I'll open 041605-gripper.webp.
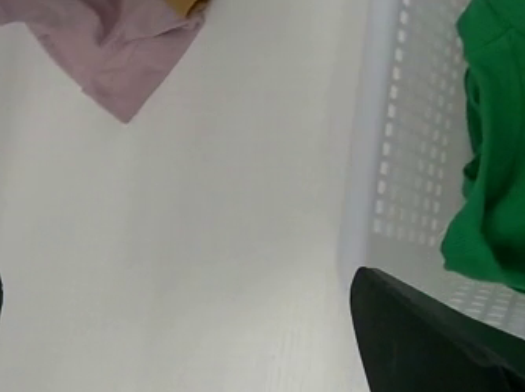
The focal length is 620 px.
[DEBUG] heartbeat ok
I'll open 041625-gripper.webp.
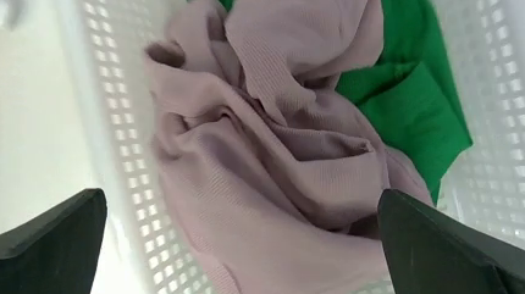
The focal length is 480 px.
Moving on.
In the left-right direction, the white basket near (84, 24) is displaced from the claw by 9.8 cm to the left.
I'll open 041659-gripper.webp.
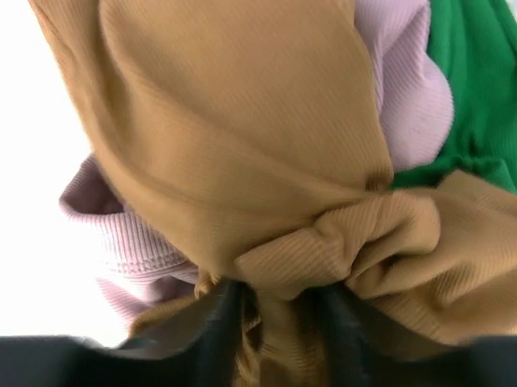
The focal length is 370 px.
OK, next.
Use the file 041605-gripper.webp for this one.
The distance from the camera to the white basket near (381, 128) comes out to 32.0 cm.
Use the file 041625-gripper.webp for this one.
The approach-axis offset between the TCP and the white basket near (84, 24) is 16.4 cm.
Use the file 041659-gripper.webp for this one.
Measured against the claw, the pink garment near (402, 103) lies right.
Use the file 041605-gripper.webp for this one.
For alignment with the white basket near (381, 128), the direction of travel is right.
